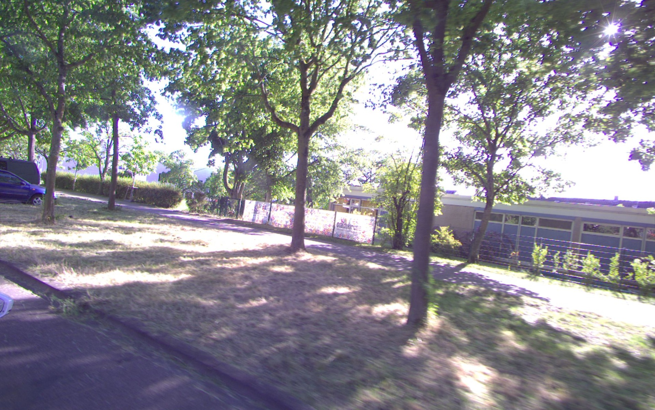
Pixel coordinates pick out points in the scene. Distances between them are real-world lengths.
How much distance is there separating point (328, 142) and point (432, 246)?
54.2 feet

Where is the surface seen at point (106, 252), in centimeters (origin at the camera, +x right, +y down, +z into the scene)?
(-469, 77, 709)

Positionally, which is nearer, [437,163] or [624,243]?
[437,163]

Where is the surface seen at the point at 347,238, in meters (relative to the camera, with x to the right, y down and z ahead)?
(1.01, 1.29, 18.34)

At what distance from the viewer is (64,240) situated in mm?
7829

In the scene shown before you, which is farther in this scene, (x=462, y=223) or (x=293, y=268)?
(x=462, y=223)

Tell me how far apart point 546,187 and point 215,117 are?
15.2 m

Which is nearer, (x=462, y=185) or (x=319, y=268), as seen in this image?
(x=319, y=268)

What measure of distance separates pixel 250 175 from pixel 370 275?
18049 mm

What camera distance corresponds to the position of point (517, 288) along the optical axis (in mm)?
9827

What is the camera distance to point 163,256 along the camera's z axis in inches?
289

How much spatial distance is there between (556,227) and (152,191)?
95.4 feet

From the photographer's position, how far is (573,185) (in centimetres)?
1504

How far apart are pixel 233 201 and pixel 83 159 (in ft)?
83.5

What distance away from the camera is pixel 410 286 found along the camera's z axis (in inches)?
312

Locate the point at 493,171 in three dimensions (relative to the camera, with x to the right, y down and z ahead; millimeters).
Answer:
(6959, -1742, 14256)

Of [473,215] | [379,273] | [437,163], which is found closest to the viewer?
[437,163]

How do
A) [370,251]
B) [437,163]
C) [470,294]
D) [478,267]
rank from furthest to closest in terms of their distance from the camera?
[370,251], [478,267], [470,294], [437,163]

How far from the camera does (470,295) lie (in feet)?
26.3

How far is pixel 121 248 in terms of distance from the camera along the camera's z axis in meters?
7.75

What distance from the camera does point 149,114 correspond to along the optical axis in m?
17.0

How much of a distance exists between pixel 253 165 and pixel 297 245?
619 inches

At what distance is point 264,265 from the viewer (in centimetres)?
809
